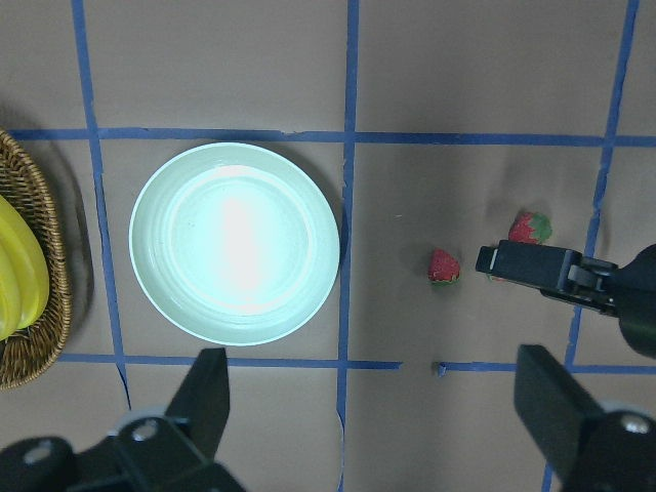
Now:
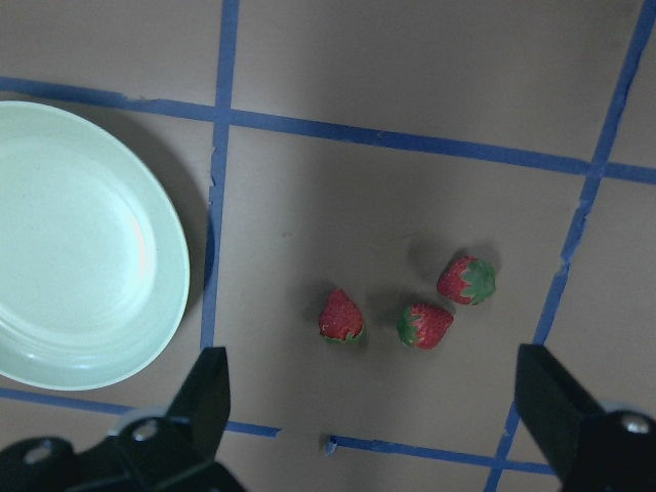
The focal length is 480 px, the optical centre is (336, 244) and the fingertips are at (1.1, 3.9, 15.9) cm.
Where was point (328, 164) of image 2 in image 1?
[424, 161]
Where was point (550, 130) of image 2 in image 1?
[573, 119]
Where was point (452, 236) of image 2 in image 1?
[515, 199]
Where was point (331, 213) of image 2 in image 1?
[429, 194]
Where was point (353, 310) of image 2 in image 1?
[450, 262]
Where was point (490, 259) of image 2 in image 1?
[544, 212]
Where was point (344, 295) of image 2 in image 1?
[444, 252]
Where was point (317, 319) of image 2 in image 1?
[424, 273]
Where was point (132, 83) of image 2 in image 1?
[287, 123]
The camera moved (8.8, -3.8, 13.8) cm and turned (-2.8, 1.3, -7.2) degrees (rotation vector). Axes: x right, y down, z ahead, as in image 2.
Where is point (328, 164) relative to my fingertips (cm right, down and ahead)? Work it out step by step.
Match in image 1: (424, 161)
Lens distortion: small
Corrected for the turn = (424, 161) rotated by (2.8, -1.3, 7.2) degrees = (425, 148)
Disparity in x = 425 - 328 = 97 px
Pixels from centre = 425 - 336 = 89 px
Depth = (focal length * move right - pixels from centre * move ahead) / disparity = (480 * 8.8 - 89 * 13.8) / 97 = (4224 - 1228.2) / 97 = 2995.8 / 97 = 30.9 cm
Right of the camera = (x - centre x) * depth / focal length = (328 - 336) * 30.9 / 480 = -0.5 cm
Down from the camera = (y - centre y) * depth / focal length = (164 - 244) * 30.9 / 480 = -5.2 cm
Offset = (right, down, depth) - fingertips = (-0.5, -5.2, 30.9) - (1.1, 3.9, 15.9) = (-1.6, -9.1, 15.0) cm
Would closing now pinch that exact spot? no
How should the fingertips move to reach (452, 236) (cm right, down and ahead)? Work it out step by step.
Match in image 1: (515, 199)
Lens distortion: small
Corrected for the turn = (515, 199) rotated by (2.8, -1.3, 7.2) degrees = (509, 198)
Disparity in x = 509 - 452 = 57 px
Pixels from centre = 509 - 336 = 173 px
Depth = (focal length * move right - pixels from centre * move ahead) / disparity = (480 * 8.8 - 173 * 13.8) / 57 = (4224 - 2387.4) / 57 = 1836.6 / 57 = 32.2 cm
Right of the camera = (x - centre x) * depth / focal length = (452 - 336) * 32.2 / 480 = 7.8 cm
Down from the camera = (y - centre y) * depth / focal length = (236 - 244) * 32.2 / 480 = -0.5 cm
Offset = (right, down, depth) - fingertips = (7.8, -0.5, 32.2) - (1.1, 3.9, 15.9) = (6.7, -4.4, 16.3) cm
Would closing now pinch that exact spot? no
